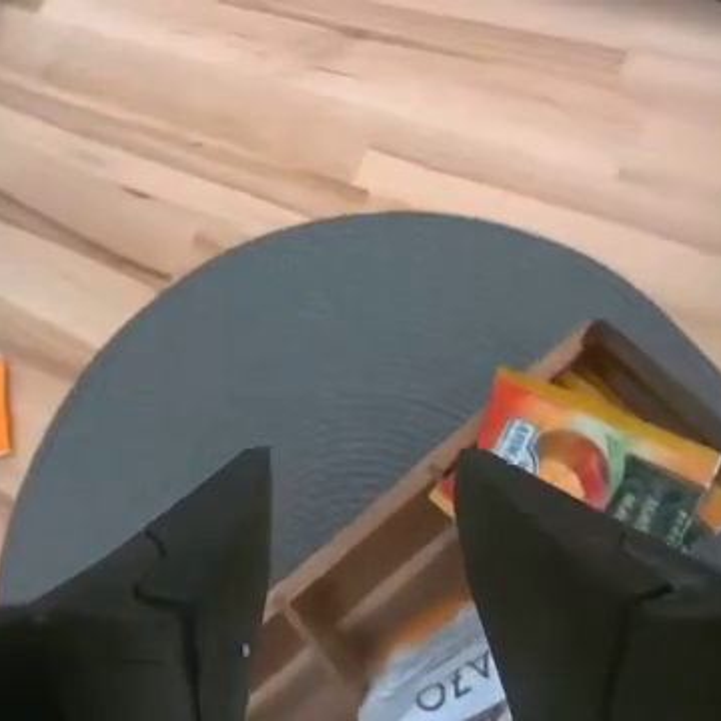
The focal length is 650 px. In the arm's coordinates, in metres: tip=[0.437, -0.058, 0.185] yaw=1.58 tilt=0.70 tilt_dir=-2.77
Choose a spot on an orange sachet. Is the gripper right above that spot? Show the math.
Orange sachet: at (595, 461)
Going straight down, the gripper lands at: (461, 526)
Error right in the picture ≈ 0.051 m
Error up in the picture ≈ 0.018 m
Picture right, in the arm's axes = (cos(yaw), sin(yaw)) = (cos(1.58), sin(1.58)) = (-0.009, 1.000)
Picture up, in the arm's axes = (-sin(yaw), cos(yaw)) = (-1.000, -0.009)
Move = error right * picture right + error up * picture up = 0.051 * (-0.009, 1.000) + 0.018 * (-1.000, -0.009) = (-0.018, 0.051) m
Target = tip + move = (0.437, -0.058) + (-0.018, 0.051) = (0.419, -0.007) m
Distance to move = sqrt((-0.018)^2 + 0.051^2) = 0.054 m
Lined up (within 0.02 m)? 0.054 >= 0.02, so no
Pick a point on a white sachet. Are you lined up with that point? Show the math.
White sachet: at (425, 671)
Going straight down, the gripper lands at: (461, 526)
Error right in the picture ≈ -0.008 m
Error up in the picture ≈ -0.050 m
Picture right, in the arm's axes = (cos(yaw), sin(yaw)) = (cos(1.58), sin(1.58)) = (-0.009, 1.000)
Picture up, in the arm's axes = (-sin(yaw), cos(yaw)) = (-1.000, -0.009)
Move = error right * picture right + error up * picture up = -0.008 * (-0.009, 1.000) + (-0.050) * (-1.000, -0.009) = (0.050, -0.008) m
Target = tip + move = (0.437, -0.058) + (0.050, -0.008) = (0.487, -0.066) m
Distance to move = sqrt(0.050^2 + (-0.008)^2) = 0.051 m
Lined up (within 0.02 m)? 0.051 >= 0.02, so no
